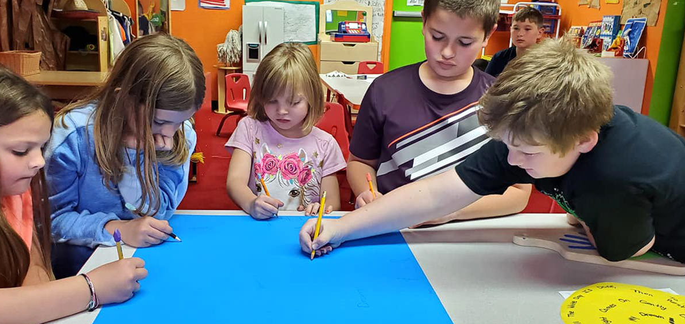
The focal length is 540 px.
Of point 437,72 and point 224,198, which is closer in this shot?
point 437,72

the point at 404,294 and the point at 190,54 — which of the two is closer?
the point at 404,294

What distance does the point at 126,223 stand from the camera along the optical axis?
1028 mm

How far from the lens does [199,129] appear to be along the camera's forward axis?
193 inches

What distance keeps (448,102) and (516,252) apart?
454mm

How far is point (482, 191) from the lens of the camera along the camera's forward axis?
40.8 inches

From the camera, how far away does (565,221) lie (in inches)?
47.0

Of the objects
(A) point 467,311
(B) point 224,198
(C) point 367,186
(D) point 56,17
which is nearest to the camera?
(A) point 467,311

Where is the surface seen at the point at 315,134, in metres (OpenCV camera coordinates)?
(-0.08, -0.08, 1.65)

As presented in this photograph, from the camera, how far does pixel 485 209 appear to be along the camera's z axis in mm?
1193

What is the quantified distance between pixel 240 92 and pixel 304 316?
3.65m

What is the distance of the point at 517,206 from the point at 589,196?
0.37m

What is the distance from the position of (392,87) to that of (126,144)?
0.66 m

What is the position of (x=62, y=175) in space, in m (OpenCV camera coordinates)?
(-0.57, 0.03, 1.08)

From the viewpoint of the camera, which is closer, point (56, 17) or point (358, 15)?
point (56, 17)

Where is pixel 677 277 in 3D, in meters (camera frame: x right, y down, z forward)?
(0.58, 0.20, 0.94)

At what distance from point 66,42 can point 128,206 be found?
321 cm

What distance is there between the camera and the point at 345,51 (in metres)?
5.51

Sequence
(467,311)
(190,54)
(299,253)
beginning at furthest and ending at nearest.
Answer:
(190,54)
(299,253)
(467,311)

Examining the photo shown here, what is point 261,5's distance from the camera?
18.2 ft

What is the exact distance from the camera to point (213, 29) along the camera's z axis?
585 centimetres

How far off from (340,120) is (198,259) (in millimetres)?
1394

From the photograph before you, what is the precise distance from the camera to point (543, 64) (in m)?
0.82
